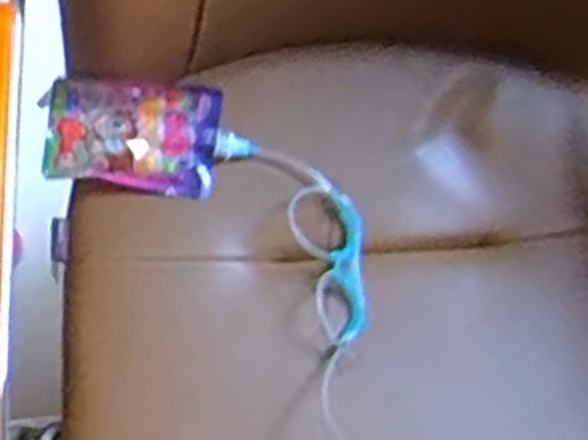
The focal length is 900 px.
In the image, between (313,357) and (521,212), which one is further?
(521,212)

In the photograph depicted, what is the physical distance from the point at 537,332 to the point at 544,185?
0.12 metres

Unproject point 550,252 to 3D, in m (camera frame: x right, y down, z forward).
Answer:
(0.195, 0.024, 0.701)

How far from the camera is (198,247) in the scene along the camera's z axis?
66.8 centimetres

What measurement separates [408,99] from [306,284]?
0.18 metres

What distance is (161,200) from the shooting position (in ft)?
2.22

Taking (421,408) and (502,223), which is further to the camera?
(502,223)

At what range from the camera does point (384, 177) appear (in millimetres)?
731

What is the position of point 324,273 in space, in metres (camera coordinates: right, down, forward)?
(0.022, 0.038, 0.659)

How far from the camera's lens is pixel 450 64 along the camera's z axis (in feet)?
2.39

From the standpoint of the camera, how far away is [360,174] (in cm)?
74.0

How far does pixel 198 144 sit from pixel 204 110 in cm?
2.6

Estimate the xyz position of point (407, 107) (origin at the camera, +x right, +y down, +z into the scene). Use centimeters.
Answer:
(9.1, -9.0, 72.4)

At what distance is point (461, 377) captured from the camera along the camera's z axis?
2.130ft

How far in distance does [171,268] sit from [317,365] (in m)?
0.13

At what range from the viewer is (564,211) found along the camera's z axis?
0.71 metres

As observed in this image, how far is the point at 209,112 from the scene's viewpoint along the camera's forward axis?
664mm

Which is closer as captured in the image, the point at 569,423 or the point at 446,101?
the point at 569,423

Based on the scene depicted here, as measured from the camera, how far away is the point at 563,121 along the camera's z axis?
725mm

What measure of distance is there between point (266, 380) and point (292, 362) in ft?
0.07
